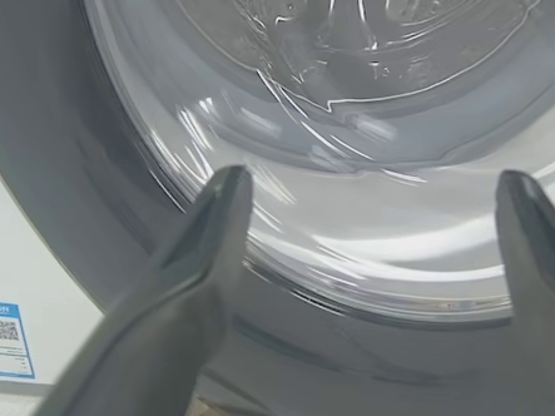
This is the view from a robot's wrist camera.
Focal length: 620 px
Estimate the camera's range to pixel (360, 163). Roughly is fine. That's 0.48 m.
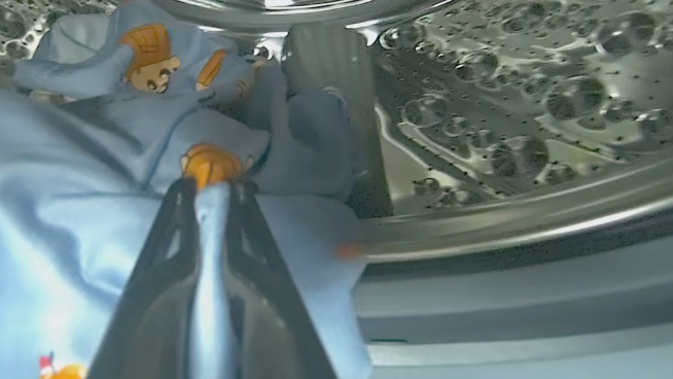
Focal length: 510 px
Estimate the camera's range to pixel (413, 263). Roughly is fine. That's 0.17 m.
